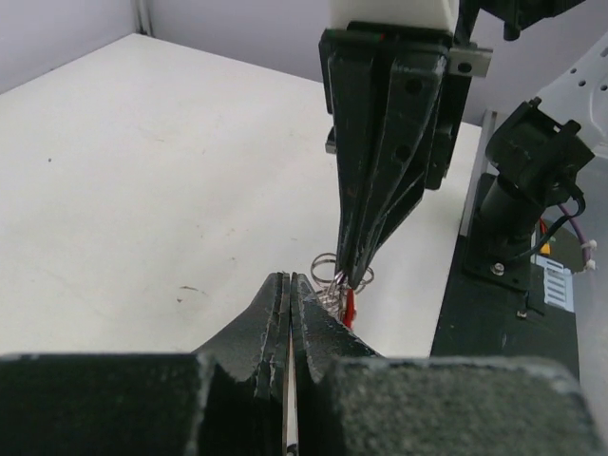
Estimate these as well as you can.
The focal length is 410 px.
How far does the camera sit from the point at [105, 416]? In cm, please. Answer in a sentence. The point at [105, 416] is at a depth of 3cm.
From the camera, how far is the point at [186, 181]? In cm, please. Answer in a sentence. The range from the camera to the point at [186, 181] is 52cm.
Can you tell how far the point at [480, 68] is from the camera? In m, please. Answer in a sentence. Along the camera's viewing axis, the point at [480, 68] is 0.19m out.
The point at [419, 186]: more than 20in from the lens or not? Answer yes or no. No
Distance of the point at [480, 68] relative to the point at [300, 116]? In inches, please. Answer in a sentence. The real-world distance between the point at [300, 116] and the point at [480, 68] is approximately 19in.
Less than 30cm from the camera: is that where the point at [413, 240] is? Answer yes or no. No
